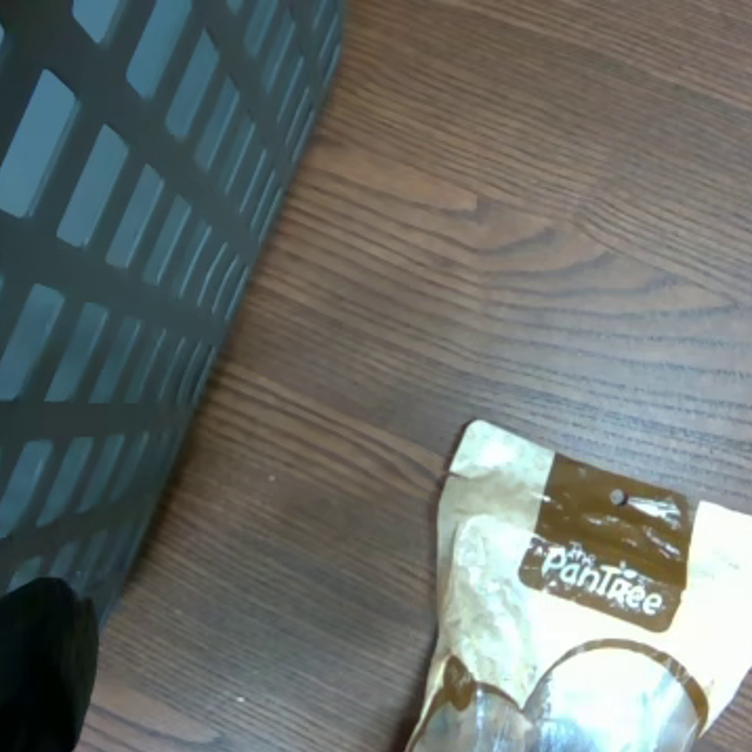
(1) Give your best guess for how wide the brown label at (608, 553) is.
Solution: It's about 6.9 cm across.
